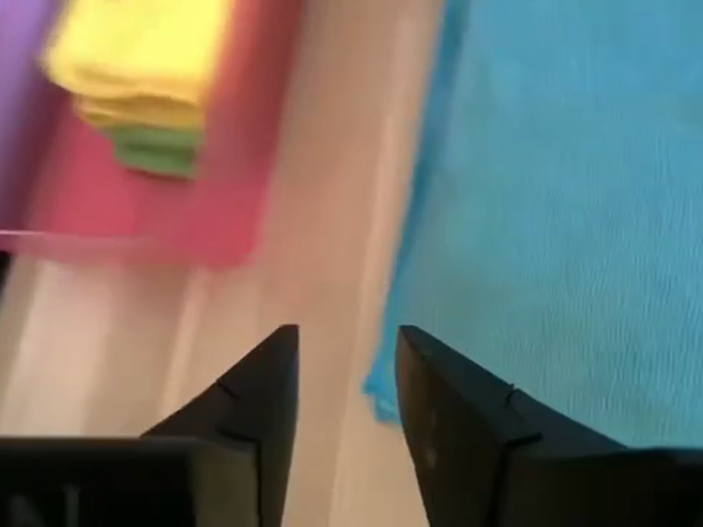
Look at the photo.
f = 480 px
Input: To center the yellow towel located at (134, 49) on the gripper's axis, what sideways and vertical motion is required? Give it in inches.
Output: left by 4 inches; up by 3 inches
Input: How far must the jaws travel forward to reach the level of the yellow towel located at (134, 49)? Give it in inches.
Output: 6 inches
